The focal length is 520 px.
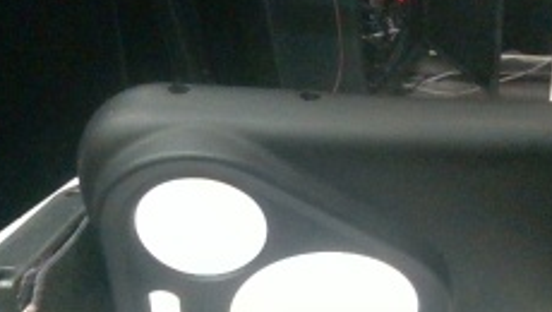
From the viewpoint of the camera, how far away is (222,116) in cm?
6.9

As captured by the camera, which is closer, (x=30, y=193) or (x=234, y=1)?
(x=30, y=193)

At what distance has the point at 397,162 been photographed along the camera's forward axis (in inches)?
2.71

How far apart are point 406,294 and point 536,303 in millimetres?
22

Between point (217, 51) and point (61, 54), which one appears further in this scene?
point (217, 51)

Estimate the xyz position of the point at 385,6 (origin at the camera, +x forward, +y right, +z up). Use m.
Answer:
(1.969, 0.410, 0.560)

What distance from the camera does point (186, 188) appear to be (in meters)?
0.068

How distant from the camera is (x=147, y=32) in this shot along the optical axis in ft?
5.193

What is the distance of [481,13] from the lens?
64.43 inches

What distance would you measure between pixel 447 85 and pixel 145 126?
206.8cm

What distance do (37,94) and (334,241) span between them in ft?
4.424

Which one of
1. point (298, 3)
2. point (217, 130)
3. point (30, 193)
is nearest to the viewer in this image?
point (217, 130)

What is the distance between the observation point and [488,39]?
5.349 feet

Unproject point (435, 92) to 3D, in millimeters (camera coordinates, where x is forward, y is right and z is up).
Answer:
(1983, 607, 240)

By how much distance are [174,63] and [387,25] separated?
79.3cm

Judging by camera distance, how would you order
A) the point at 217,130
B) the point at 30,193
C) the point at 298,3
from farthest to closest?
the point at 298,3 → the point at 30,193 → the point at 217,130

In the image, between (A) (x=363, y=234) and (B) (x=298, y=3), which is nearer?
(A) (x=363, y=234)

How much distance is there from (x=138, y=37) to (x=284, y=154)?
62.12 inches

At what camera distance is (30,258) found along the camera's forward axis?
0.231ft

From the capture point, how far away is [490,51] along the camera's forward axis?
5.384 ft

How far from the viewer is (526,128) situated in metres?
0.069

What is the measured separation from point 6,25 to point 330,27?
826 millimetres

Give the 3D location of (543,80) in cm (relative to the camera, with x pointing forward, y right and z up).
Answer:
(190.3, 98.0, 27.6)
